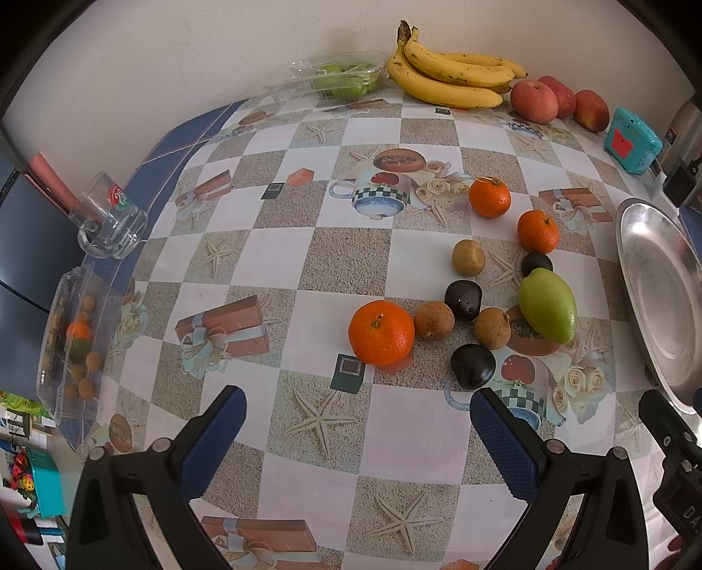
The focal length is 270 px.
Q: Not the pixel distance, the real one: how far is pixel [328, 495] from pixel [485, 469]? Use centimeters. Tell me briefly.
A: The 3D distance between pixel [328, 495] and pixel [485, 469] comes to 10.2 cm.
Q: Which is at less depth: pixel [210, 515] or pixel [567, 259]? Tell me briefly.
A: Of pixel [210, 515] and pixel [567, 259], the camera is closer to pixel [210, 515].
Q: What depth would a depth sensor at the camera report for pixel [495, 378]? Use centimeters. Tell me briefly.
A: Looking through the camera, pixel [495, 378] is about 15.5 cm away.
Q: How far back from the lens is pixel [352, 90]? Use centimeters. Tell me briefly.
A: The camera is separated from pixel [352, 90] by 29.2 cm.
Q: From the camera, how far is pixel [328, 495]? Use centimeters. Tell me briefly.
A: The camera is separated from pixel [328, 495] by 14.4 cm.
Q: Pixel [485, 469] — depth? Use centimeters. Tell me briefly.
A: Pixel [485, 469] lies at roughly 13.4 cm from the camera.
